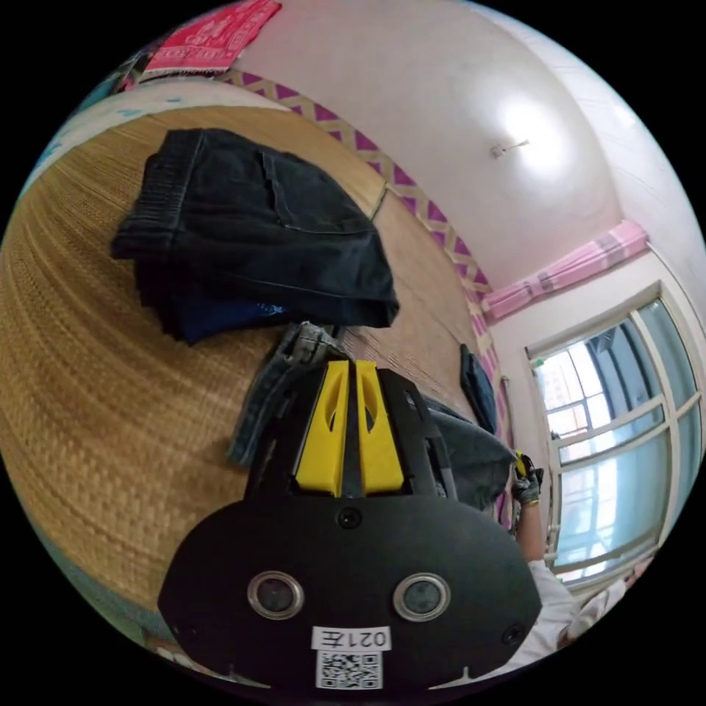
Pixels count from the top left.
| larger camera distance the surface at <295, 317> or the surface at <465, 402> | surface at <465, 402> |
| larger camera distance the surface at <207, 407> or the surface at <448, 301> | surface at <448, 301> |
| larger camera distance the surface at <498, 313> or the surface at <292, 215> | surface at <498, 313> |
